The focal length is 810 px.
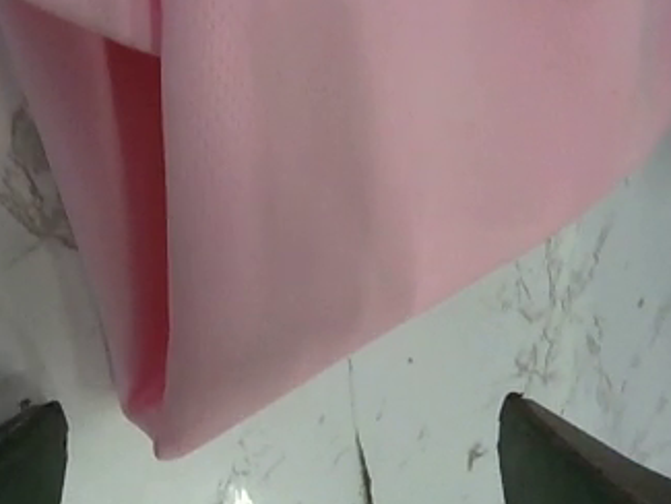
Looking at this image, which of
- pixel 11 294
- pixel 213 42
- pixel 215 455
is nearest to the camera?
pixel 213 42

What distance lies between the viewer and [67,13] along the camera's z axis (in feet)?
0.351

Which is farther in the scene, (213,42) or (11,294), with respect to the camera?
(11,294)

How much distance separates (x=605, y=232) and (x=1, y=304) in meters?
0.228

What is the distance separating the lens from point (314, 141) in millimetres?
135

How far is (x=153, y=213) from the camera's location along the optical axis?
0.436ft

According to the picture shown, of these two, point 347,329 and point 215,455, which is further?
point 215,455

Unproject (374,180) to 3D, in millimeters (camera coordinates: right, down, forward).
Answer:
(7, -13, 148)

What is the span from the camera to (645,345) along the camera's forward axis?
0.355m

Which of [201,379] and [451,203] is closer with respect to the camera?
[201,379]

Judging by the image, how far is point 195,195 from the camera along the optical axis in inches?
4.84

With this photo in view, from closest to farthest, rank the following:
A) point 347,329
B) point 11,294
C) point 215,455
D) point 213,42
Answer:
point 213,42, point 11,294, point 347,329, point 215,455

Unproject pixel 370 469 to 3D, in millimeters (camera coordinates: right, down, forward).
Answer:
(10, 62, 226)

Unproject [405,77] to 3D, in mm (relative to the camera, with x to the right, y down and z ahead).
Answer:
(12, -31, 147)

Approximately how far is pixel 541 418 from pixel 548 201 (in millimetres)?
78

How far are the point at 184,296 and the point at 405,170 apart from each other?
5.0 centimetres

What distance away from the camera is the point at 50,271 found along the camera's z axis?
0.141 meters

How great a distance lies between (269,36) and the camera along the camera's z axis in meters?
0.122

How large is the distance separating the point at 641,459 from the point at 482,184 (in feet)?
0.881

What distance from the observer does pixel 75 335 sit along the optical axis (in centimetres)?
14.8

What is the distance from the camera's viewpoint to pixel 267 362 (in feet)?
0.476

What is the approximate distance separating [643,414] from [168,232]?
310 millimetres
